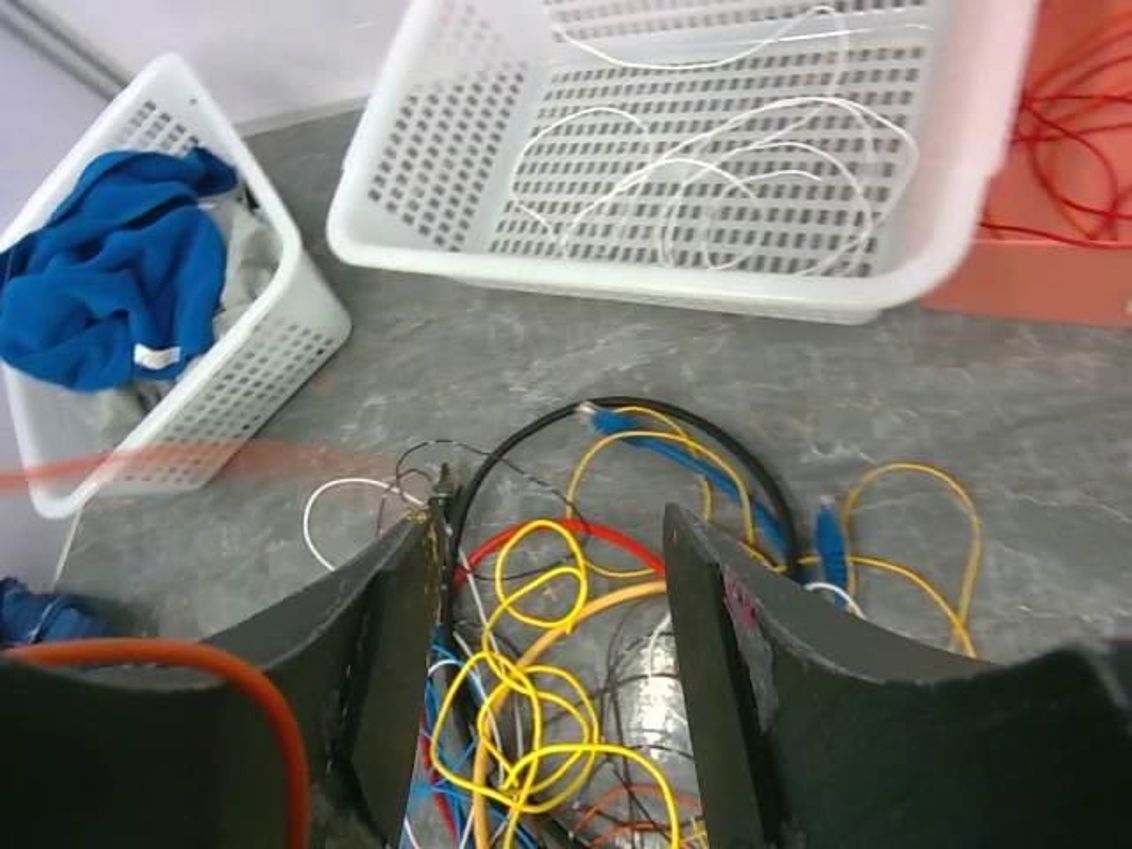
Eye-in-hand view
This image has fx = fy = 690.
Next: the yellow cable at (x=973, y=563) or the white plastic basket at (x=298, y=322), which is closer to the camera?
Between the yellow cable at (x=973, y=563) and the white plastic basket at (x=298, y=322), the one more in the foreground is the yellow cable.

